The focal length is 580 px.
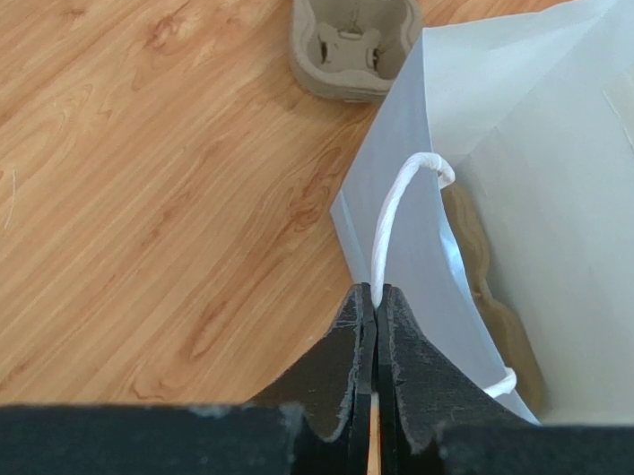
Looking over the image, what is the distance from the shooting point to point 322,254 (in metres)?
0.475

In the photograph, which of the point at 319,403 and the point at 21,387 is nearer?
the point at 319,403

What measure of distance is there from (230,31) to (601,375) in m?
0.402

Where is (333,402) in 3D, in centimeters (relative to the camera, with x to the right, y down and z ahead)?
(0.2, 2.1, 7.6)

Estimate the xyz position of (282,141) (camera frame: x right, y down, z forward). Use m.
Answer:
(-0.028, -0.081, 0.495)

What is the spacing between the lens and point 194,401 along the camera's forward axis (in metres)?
0.436

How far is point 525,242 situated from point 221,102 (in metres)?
0.272

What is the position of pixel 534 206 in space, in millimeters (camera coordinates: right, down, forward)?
(145, -21, 374)

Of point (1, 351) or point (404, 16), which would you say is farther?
point (404, 16)

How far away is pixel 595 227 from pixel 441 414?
0.295 metres

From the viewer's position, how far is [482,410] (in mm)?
76

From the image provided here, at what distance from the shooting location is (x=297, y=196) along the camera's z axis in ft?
1.590

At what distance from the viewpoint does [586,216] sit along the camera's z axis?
33.1 centimetres

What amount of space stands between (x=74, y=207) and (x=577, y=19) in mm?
371

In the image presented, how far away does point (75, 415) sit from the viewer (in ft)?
0.114

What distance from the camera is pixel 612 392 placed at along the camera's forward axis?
1.141 feet

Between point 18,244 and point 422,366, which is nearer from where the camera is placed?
point 422,366

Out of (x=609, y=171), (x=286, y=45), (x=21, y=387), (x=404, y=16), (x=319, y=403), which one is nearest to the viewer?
(x=319, y=403)

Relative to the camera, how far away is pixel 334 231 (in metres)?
0.481

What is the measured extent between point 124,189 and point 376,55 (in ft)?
0.772

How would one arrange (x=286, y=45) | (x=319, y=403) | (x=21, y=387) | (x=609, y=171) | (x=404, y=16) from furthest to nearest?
(x=286, y=45) → (x=404, y=16) → (x=21, y=387) → (x=609, y=171) → (x=319, y=403)

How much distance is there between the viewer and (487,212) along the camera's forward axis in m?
0.435

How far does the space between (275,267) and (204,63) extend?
18.6 centimetres
